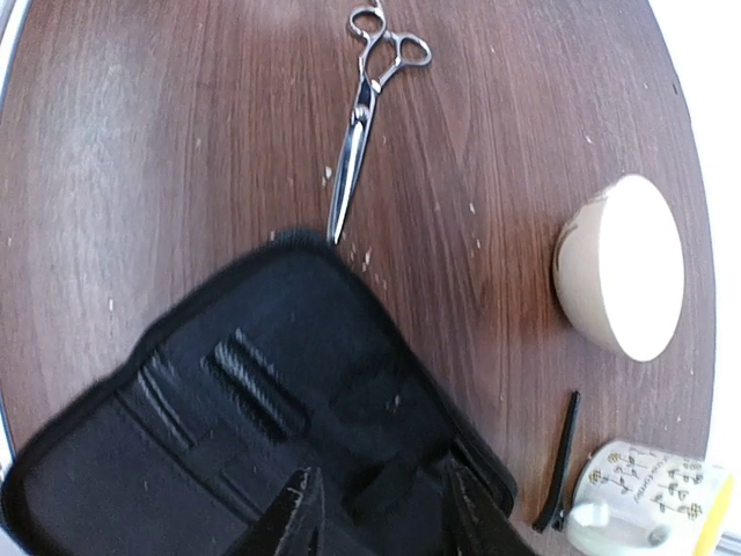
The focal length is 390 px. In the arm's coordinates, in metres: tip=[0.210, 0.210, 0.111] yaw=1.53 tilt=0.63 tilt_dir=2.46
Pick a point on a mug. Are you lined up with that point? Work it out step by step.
Mug: at (644, 500)
Where the gripper would land if it went straight down: (304, 407)
Gap right in the image: about 0.216 m
Gap up in the image: about -0.098 m
Image right, in the arm's axes = (cos(yaw), sin(yaw)) = (cos(1.53), sin(1.53)) = (0.041, 0.999)
Image up, in the arm's axes = (-sin(yaw), cos(yaw)) = (-0.999, 0.041)
Move = gap right * image right + gap up * image up = 0.216 * (0.041, 0.999) + (-0.098) * (-0.999, 0.041) = (0.107, 0.212) m
New position = tip + move = (0.210, 0.210) + (0.107, 0.212) = (0.317, 0.422) m
Length of the move = sqrt(0.107^2 + 0.212^2) = 0.237 m
Lined up (within 0.02 m)? 0.237 >= 0.02, so no
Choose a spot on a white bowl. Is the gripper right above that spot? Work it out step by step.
White bowl: at (618, 263)
Where the gripper would land if it went straight down: (304, 407)
Gap right in the image: about 0.163 m
Gap up in the image: about 0.068 m
Image right, in the arm's axes = (cos(yaw), sin(yaw)) = (cos(1.53), sin(1.53)) = (0.041, 0.999)
Image up, in the arm's axes = (-sin(yaw), cos(yaw)) = (-0.999, 0.041)
Move = gap right * image right + gap up * image up = 0.163 * (0.041, 0.999) + 0.068 * (-0.999, 0.041) = (-0.061, 0.166) m
New position = tip + move = (0.210, 0.210) + (-0.061, 0.166) = (0.149, 0.376) m
Length of the move = sqrt((-0.061)^2 + 0.166^2) = 0.177 m
Lined up (within 0.02 m)? 0.177 >= 0.02, so no
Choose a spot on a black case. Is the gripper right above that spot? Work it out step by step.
Black case: at (281, 371)
Where the gripper would land if it went straight down: (304, 407)
Gap right in the image: about -0.011 m
Gap up in the image: about 0.019 m
Image right, in the arm's axes = (cos(yaw), sin(yaw)) = (cos(1.53), sin(1.53)) = (0.041, 0.999)
Image up, in the arm's axes = (-sin(yaw), cos(yaw)) = (-0.999, 0.041)
Move = gap right * image right + gap up * image up = -0.011 * (0.041, 0.999) + 0.019 * (-0.999, 0.041) = (-0.019, -0.010) m
New position = tip + move = (0.210, 0.210) + (-0.019, -0.010) = (0.191, 0.200) m
Length of the move = sqrt((-0.019)^2 + (-0.010)^2) = 0.021 m
Lined up (within 0.02 m)? 0.021 >= 0.02, so no
